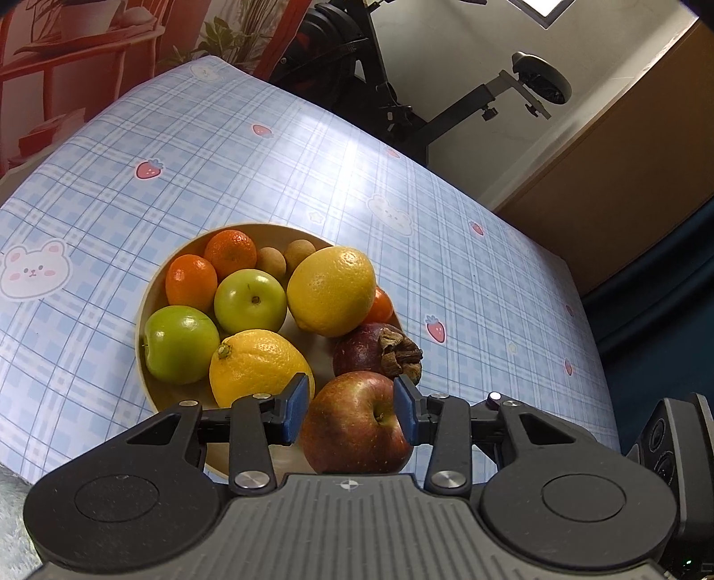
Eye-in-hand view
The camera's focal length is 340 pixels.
With x increasing rightward, is the step dx from the green apple at pixel <249, 300> to the image centre positive? Answer: Yes.
Dragging the green apple at pixel <249, 300> to the left in the image: toward the centre or away from the centre? Answer: Away from the centre.
